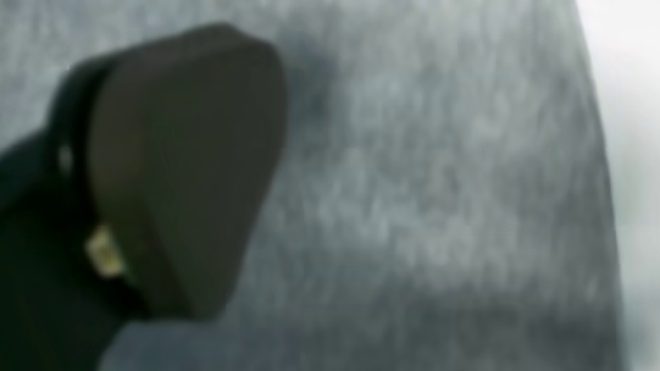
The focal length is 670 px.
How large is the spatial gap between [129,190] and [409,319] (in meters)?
0.122

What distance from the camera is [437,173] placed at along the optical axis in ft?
0.597

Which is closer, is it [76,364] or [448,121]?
[76,364]

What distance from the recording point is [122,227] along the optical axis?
3.07 inches

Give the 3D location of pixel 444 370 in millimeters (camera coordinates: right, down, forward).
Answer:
(32, 50, 184)

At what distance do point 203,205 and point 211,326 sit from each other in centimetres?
11.1

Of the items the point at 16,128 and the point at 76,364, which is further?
the point at 16,128

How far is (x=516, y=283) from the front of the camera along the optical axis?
181 millimetres

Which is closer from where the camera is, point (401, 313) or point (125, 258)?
point (125, 258)

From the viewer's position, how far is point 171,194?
3.20 inches

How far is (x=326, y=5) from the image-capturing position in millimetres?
185

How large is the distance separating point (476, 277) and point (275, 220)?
0.057 metres

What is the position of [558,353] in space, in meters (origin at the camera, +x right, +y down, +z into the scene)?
(0.062, 0.046, 0.180)

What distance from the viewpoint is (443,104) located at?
181 mm

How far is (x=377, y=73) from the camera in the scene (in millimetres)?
183

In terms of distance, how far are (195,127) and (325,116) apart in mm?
102

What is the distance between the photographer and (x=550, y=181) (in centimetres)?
17.8

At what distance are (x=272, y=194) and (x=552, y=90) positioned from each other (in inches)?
3.21

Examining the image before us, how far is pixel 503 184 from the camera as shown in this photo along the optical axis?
7.09 inches

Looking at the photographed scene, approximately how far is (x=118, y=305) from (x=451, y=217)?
4.36 inches

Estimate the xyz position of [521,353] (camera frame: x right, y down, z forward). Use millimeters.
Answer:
(52, 46, 181)
